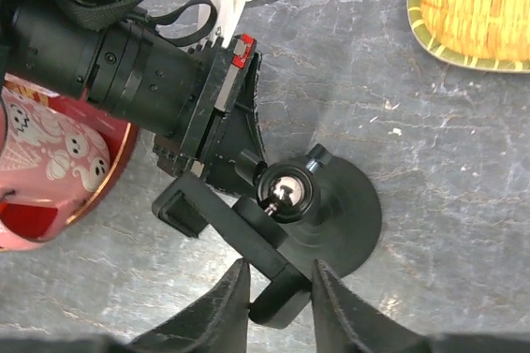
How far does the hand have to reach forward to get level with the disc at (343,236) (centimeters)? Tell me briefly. Still 10.5 centimeters.
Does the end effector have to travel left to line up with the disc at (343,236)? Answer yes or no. No.
